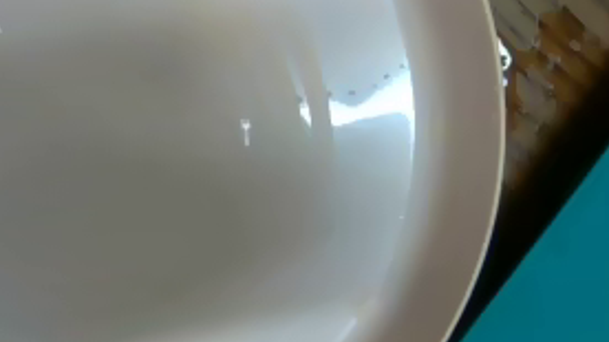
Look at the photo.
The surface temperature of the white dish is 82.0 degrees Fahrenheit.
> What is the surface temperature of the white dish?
The surface temperature of the white dish is 82.0 degrees Fahrenheit.
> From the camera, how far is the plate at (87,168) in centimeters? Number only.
17.6
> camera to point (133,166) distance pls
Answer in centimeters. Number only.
17.8
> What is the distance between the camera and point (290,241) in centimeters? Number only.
18.7
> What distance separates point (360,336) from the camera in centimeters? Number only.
18.8
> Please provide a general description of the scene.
A glossy white dish with a curved rim fills most of the view, with bright reflections on its surface. To the right are a brown and grey patterned area, a dark band and a flat teal area in the lower corner.
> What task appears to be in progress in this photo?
The camera appears to be positioned close to a white dish, possibly to handle it, although the exact task is not clear.
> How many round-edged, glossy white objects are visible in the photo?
One object
